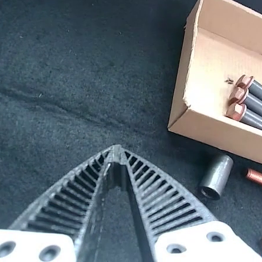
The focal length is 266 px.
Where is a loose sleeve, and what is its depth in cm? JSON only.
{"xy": [217, 175], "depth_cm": 20.4}
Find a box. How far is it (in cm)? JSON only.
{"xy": [236, 135], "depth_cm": 20.6}
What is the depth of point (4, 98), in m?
0.188
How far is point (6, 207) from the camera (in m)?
0.157
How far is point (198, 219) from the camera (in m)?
0.085
